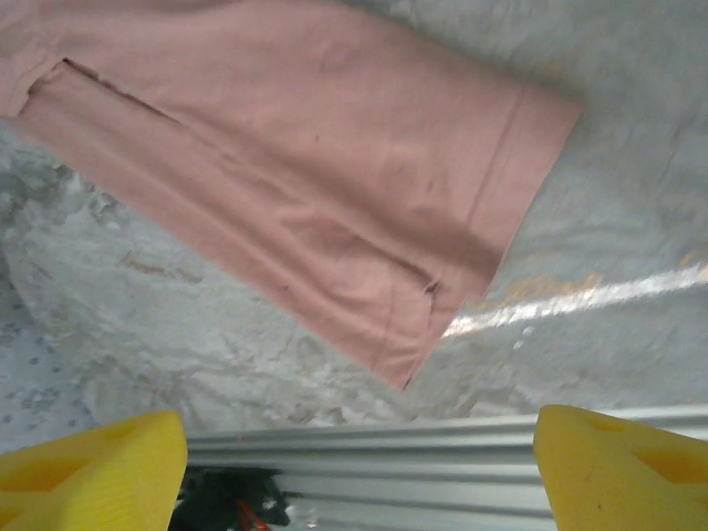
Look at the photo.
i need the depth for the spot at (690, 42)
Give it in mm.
174 millimeters.

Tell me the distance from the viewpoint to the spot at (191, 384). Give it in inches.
Looks like 18.8 inches.

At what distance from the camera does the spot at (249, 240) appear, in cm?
Maybe 33.4 centimeters.

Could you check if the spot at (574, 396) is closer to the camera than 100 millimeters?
No

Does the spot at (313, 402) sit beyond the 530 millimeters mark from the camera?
No

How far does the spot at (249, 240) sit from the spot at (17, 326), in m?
0.565 meters

